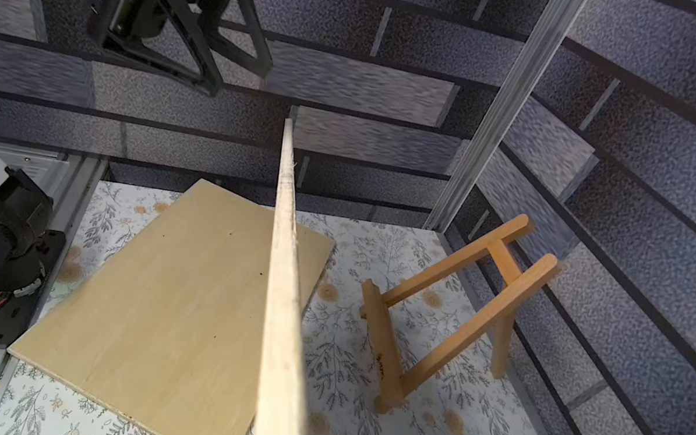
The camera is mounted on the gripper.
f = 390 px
sensor-to-pixel (597, 16) distance: 0.713 metres
pixel (521, 198) range from camera: 0.781 metres
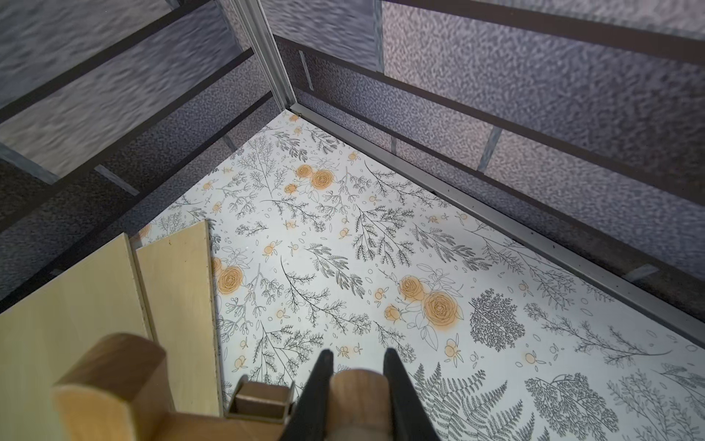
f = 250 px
sensor-to-pixel (626, 263) distance: 0.291 metres
pixel (614, 240) range from camera: 0.283 metres
